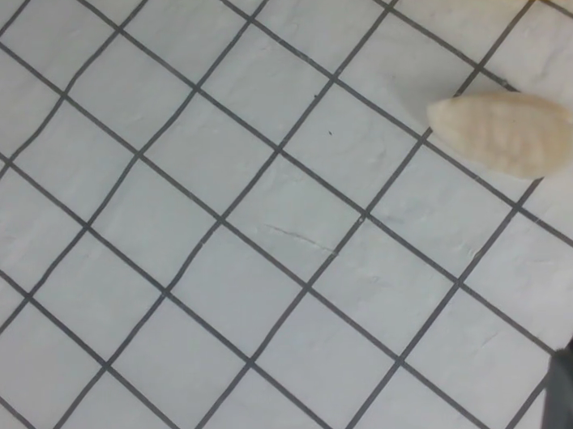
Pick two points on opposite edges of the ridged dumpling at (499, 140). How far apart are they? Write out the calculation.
Real size ≈ 3.3 cm
Endpoints: (494, 171), (508, 92)
Size in the image = sqrt((508 - 494)^2 + (171 - 92)^2) = 80 px
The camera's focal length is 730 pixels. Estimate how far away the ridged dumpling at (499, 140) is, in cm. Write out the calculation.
Depth = focal length * real size / size in the image = 730 * 3.3 / 80 = 30.1 cm
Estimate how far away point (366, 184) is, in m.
0.32
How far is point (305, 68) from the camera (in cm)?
33.0
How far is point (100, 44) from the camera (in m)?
0.35
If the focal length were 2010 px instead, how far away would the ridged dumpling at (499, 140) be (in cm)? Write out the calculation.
Depth = focal length * real size / size in the image = 2010 * 3.3 / 80 = 82.9 cm
